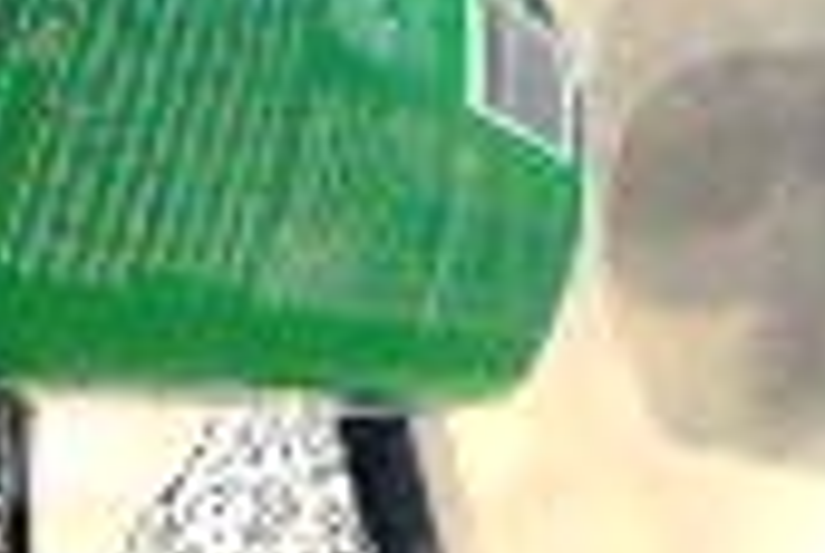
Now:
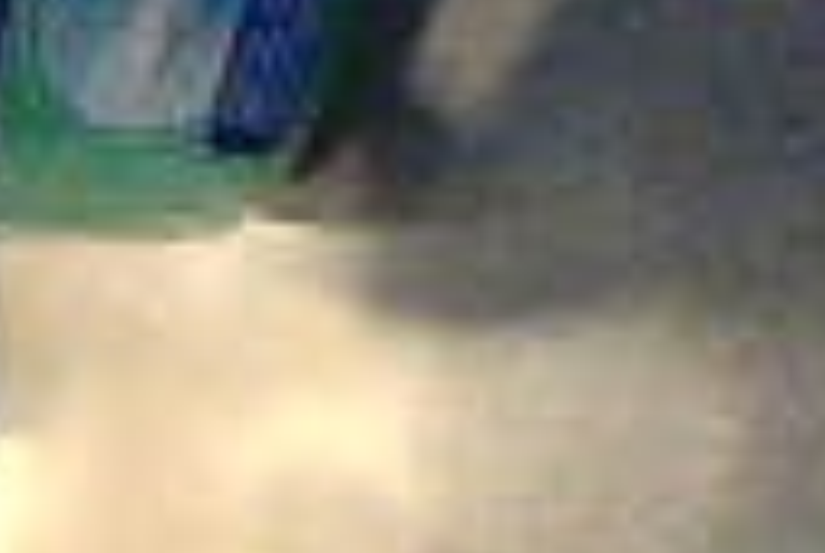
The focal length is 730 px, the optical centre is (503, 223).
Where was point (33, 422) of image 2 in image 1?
out of view
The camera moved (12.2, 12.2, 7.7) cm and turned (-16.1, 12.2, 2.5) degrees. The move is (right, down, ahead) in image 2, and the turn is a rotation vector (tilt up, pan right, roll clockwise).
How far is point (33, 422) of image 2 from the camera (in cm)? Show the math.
In image 1: out of view, so can't triangulate
Depth ≈ 15.1 cm
